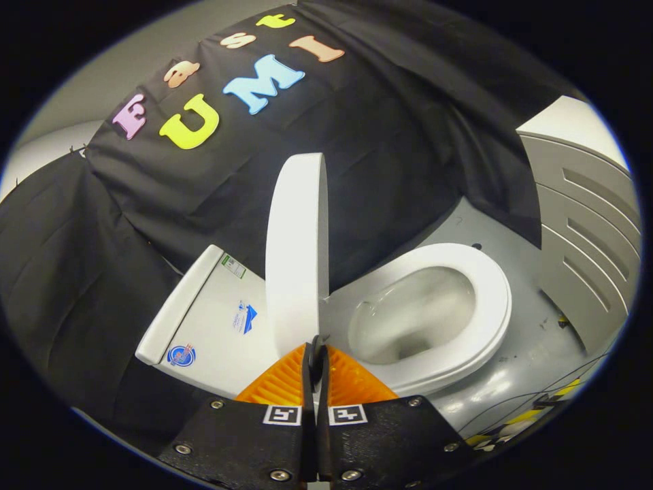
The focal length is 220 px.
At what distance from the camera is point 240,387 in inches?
11.97

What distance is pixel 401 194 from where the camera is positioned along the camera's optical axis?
111.6cm

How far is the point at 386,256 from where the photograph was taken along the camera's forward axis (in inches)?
49.37

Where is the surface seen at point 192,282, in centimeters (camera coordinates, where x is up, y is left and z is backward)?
(-8.2, 26.6, -38.0)

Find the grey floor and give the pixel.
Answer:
(531, 354)

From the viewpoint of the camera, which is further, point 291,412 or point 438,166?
point 438,166

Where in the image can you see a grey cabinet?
(585, 237)

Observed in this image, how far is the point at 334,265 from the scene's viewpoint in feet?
3.998

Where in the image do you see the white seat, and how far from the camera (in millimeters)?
(494, 300), 264 millimeters

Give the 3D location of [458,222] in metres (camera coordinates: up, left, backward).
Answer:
(0.147, -0.707, -1.048)

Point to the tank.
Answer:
[211,319]

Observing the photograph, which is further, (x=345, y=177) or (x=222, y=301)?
(x=345, y=177)

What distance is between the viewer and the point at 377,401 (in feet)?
0.240

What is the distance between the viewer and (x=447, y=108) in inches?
30.14

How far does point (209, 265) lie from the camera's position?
443 mm

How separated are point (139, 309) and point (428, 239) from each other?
4.880 feet

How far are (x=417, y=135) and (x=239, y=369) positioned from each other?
4.350 feet

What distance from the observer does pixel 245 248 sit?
1.090m

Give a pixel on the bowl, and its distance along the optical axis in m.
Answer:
(408,319), 0.503 m

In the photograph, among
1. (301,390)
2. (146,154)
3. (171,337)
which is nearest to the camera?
(301,390)

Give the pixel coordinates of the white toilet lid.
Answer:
(296, 258)

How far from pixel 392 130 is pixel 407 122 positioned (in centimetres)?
11.3

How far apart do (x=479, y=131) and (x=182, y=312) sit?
4.136 feet
